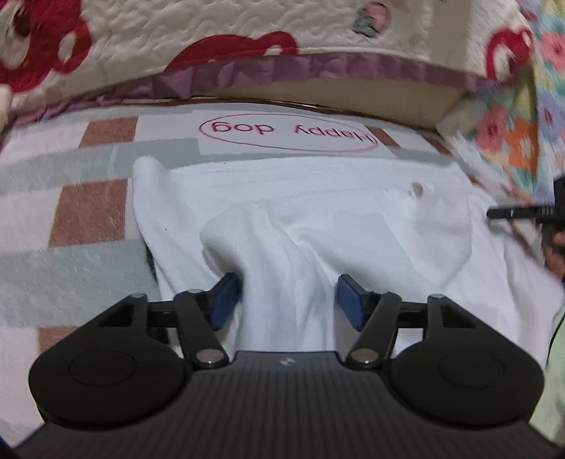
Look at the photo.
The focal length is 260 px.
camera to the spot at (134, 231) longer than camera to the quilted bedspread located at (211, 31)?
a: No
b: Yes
a
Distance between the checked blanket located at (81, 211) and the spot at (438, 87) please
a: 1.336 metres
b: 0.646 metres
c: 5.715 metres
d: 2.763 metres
b
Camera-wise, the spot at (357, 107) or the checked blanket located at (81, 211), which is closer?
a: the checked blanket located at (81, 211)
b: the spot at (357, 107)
a
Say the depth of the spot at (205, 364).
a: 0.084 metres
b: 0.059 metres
b
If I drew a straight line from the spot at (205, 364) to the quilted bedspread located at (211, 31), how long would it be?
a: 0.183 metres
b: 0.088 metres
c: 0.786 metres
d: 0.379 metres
d
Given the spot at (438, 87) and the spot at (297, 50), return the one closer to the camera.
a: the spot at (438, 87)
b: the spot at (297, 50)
b
